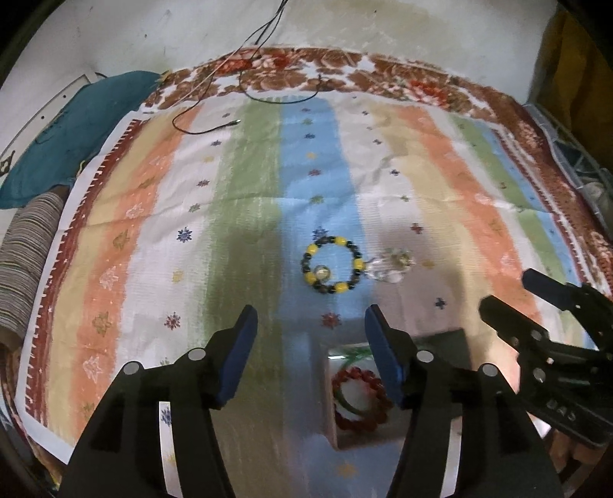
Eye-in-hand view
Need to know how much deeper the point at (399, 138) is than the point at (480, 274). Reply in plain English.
Close to 15.2 centimeters.
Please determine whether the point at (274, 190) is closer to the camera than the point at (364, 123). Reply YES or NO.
YES
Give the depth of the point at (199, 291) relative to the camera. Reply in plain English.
Maybe 25.2 centimeters.
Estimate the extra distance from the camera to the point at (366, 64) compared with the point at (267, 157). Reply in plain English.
By about 21.5 centimeters.
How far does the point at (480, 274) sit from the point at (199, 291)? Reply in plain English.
That's roughly 38.4 centimeters.
